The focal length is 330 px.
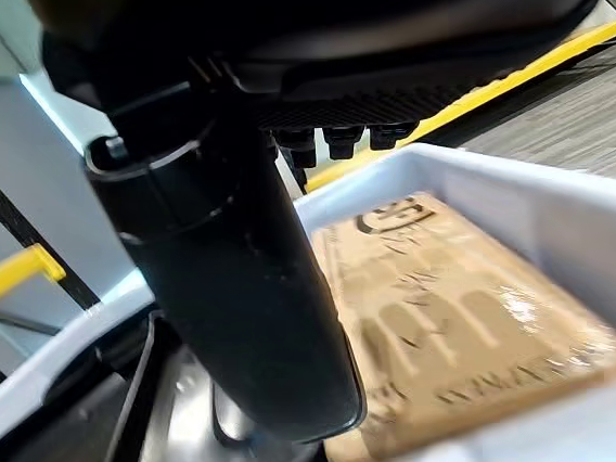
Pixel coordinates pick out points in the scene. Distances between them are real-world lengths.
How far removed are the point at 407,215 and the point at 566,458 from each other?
222mm

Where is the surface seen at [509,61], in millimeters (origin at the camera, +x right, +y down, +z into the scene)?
(30, -25, 50)

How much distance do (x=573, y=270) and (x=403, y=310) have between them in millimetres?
92

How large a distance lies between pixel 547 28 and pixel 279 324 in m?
0.066

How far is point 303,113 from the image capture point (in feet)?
0.207

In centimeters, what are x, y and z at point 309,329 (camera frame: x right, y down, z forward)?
(0.0, 2.3, 7.5)

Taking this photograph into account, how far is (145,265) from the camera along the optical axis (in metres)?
0.061

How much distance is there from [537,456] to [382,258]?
0.167 meters

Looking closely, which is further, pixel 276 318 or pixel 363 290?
pixel 363 290

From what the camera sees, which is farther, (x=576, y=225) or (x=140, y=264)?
(x=576, y=225)

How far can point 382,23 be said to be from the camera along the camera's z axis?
0.047 meters

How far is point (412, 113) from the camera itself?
0.219 feet

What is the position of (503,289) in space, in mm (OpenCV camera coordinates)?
(110, 33, 184)

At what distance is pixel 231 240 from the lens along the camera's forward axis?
60 mm

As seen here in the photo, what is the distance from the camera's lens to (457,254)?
0.756 feet

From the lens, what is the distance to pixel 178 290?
0.063 m

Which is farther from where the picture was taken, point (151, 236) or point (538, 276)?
point (538, 276)

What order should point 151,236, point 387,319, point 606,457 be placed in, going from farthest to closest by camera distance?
point 387,319 → point 606,457 → point 151,236

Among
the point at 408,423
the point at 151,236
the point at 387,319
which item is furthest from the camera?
the point at 387,319

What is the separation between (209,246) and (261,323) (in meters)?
0.021

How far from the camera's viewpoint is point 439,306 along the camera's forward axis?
0.193 m

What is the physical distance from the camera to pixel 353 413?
9.0cm

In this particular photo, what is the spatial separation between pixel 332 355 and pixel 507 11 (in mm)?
73
